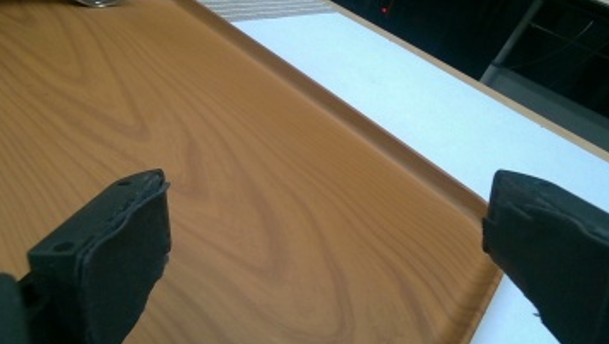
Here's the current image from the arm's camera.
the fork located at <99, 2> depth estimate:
30 centimeters.
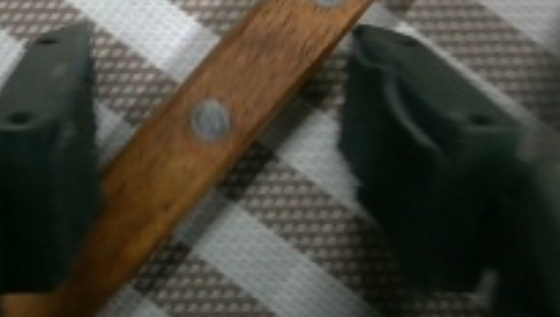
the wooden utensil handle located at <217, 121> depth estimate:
9 centimeters.
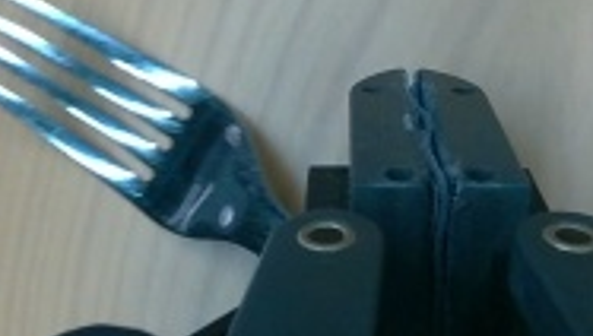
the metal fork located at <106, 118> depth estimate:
13 centimeters.
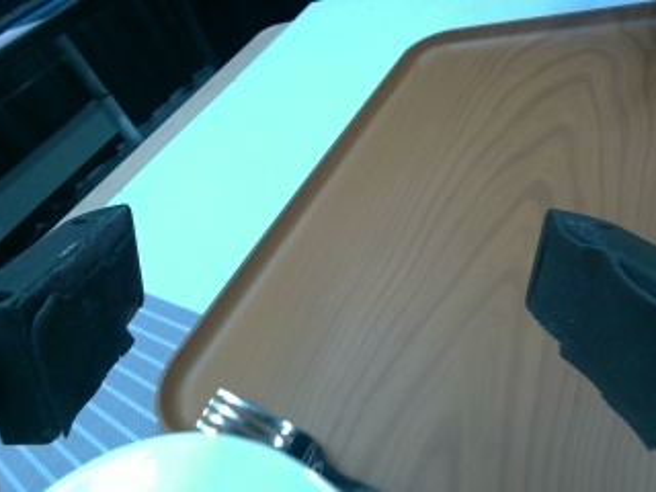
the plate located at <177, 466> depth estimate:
17 centimeters.
